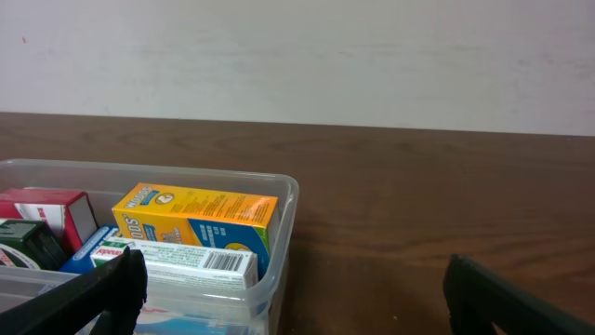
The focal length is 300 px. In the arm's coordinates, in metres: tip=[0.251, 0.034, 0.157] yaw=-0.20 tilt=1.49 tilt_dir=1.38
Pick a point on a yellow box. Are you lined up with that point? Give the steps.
Yellow box: at (194, 219)
Where the gripper would land if it went straight down: below the image
Offset right in the image ≈ -0.086 m
Offset up in the image ≈ 0.123 m
Image right, in the arm's axes = (cos(yaw), sin(yaw)) = (cos(-0.20), sin(-0.20)) = (0.980, -0.199)
Image up, in the arm's axes = (-sin(yaw), cos(yaw)) = (0.199, 0.980)
Move = offset right × image right + offset up × image up = -0.086 × (0.980, -0.199) + 0.123 × (0.199, 0.980) = (-0.060, 0.138) m
Target = tip + move = (0.251, 0.034) + (-0.060, 0.138) = (0.191, 0.172) m
Distance to move = √((-0.060)² + 0.138²) = 0.150 m
Lined up (within 0.02 m)? 0.150 ≥ 0.02, so no
